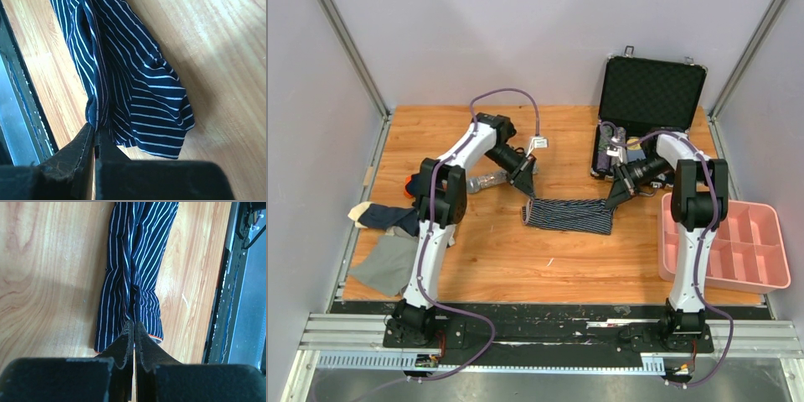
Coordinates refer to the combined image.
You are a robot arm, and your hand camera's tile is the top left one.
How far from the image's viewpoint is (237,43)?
0.405 ft

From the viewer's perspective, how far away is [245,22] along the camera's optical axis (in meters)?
0.118

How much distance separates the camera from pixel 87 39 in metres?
0.169

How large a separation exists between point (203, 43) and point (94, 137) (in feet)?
0.285

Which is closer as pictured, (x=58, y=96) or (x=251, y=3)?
(x=251, y=3)

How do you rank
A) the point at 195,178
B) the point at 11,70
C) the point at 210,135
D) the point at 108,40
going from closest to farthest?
the point at 195,178 → the point at 210,135 → the point at 108,40 → the point at 11,70

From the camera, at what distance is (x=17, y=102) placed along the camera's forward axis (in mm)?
514

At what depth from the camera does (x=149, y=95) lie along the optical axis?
0.162 m

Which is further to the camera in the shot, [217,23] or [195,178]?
[217,23]

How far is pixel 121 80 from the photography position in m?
0.176

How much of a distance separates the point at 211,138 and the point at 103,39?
11.3 centimetres

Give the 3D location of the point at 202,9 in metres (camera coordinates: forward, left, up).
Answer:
(0.132, -0.040, 0.054)

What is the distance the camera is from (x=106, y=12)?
0.173 metres

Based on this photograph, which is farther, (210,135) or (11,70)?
(11,70)

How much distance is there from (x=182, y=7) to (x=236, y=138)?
0.288 ft

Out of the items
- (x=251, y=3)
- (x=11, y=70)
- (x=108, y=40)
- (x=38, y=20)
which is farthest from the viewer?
(x=11, y=70)

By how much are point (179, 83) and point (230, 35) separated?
0.041 m

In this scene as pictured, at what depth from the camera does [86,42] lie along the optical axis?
6.65 inches

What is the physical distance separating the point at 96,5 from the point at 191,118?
119 mm

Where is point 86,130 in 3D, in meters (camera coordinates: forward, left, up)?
(0.127, 0.029, -0.018)

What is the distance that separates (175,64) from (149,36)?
1.09 inches

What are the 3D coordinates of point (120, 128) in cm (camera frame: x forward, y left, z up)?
(18.2, 1.1, -2.5)

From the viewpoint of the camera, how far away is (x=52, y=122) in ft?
1.210
